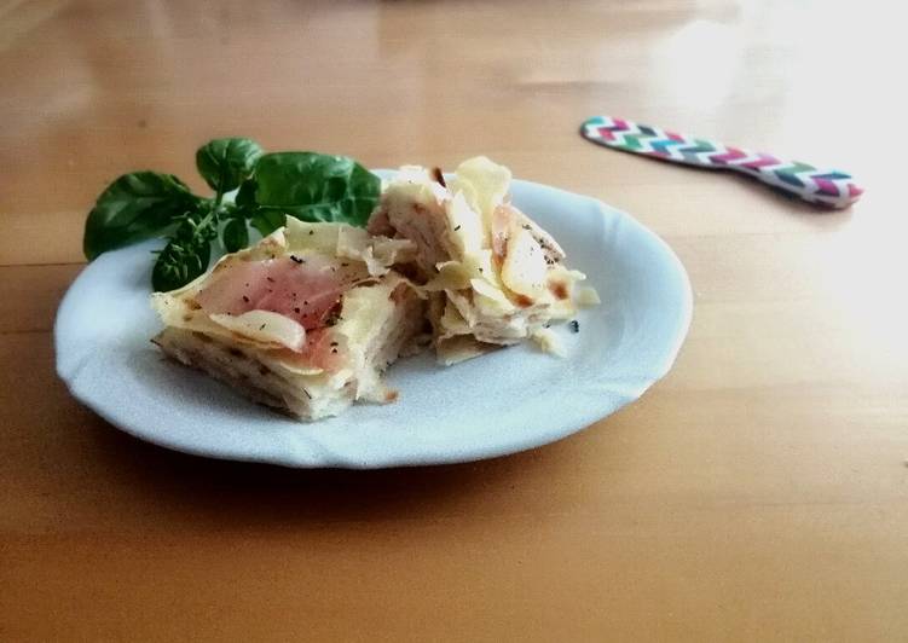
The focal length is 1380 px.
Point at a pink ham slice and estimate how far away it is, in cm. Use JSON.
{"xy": [282, 288], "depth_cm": 44.2}
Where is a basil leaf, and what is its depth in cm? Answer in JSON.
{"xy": [312, 190], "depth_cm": 49.4}
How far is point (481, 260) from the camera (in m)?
0.454
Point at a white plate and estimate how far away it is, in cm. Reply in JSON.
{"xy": [427, 389], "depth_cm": 44.4}
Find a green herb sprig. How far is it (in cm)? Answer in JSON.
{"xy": [220, 215], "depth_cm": 49.7}
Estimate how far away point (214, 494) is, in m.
0.412
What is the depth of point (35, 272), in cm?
51.2
